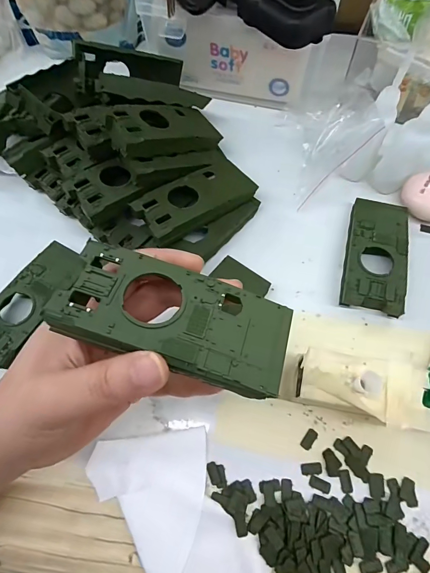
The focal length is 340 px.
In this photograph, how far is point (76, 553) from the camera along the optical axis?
8.58 inches

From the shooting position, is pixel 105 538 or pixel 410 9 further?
pixel 410 9

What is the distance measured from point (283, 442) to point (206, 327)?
0.143 metres

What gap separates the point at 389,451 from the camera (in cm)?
23.8

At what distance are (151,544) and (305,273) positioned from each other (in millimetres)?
226

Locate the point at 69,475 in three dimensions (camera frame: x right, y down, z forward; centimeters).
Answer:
(-10.1, 13.0, 23.5)

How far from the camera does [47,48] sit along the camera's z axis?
16.02 inches

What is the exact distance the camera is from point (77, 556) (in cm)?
21.8

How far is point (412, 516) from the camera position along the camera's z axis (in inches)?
8.82

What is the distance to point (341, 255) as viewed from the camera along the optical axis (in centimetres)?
29.9

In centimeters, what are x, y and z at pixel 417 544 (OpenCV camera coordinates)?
(12.9, 16.5, 21.7)

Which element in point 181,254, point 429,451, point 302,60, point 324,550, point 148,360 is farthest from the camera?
point 302,60

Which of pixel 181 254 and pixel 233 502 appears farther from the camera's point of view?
pixel 233 502

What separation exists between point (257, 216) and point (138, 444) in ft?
0.689

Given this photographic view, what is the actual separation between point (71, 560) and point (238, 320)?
0.199m

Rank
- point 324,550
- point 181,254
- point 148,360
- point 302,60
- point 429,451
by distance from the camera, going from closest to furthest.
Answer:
point 148,360 < point 181,254 < point 324,550 < point 429,451 < point 302,60

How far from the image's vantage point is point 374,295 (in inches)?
10.34

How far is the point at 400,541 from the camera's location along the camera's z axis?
21.7 cm

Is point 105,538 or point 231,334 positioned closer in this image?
point 231,334

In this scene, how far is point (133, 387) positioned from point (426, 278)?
265 mm

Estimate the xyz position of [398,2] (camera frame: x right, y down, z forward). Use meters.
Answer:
(0.174, -0.270, 0.323)

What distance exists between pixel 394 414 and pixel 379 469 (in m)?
0.047

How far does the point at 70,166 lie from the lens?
29.3 cm
